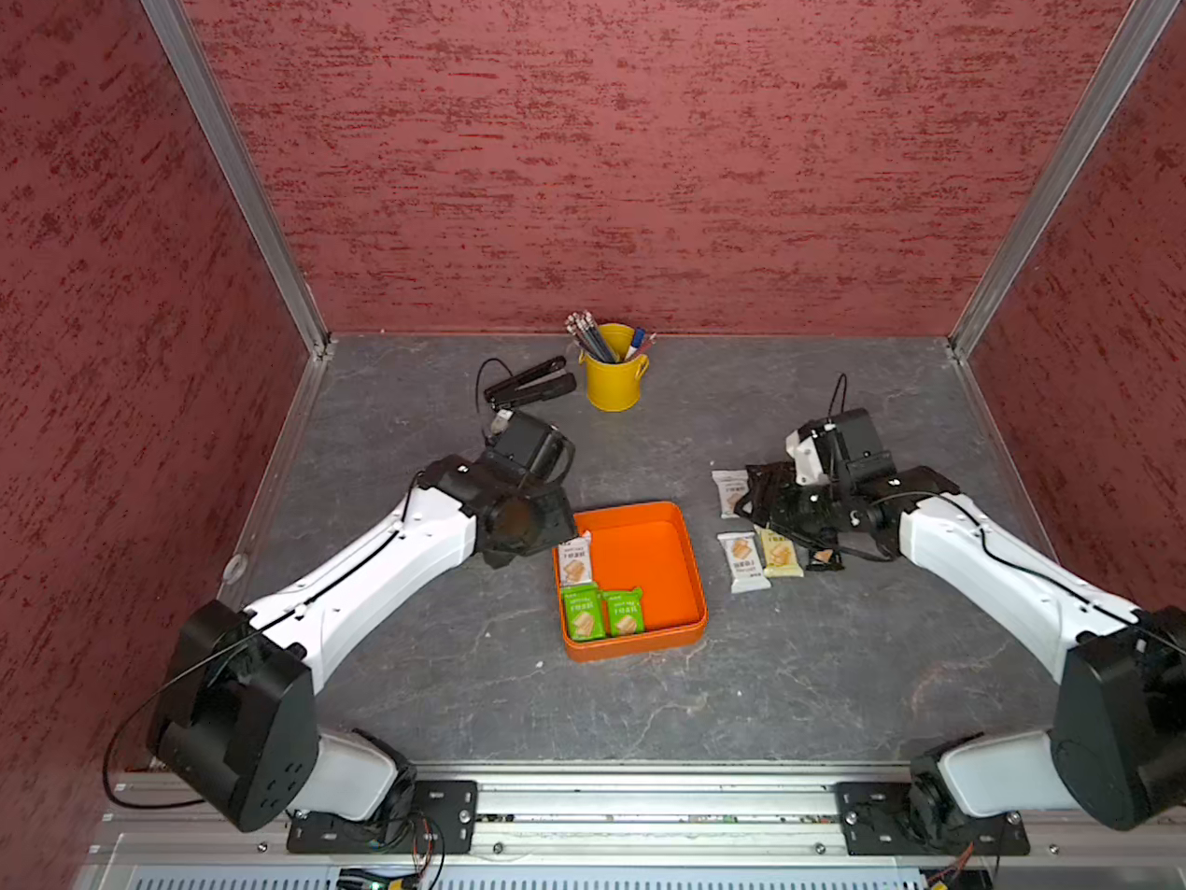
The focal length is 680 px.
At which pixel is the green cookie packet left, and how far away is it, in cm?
(584, 601), 88.3 cm
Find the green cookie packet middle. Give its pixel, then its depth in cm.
(626, 606), 89.8 cm
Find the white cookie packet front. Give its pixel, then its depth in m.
(741, 557), 0.946 m
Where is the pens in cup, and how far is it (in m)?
(581, 324), 1.016 m
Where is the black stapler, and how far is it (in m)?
(551, 377), 1.149 m
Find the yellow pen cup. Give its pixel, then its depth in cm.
(612, 386), 109.3 cm
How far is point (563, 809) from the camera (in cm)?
77.0
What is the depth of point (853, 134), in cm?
96.4
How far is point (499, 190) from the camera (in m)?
1.034
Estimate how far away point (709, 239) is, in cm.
110.3
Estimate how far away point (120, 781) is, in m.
0.780
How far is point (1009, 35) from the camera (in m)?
0.865
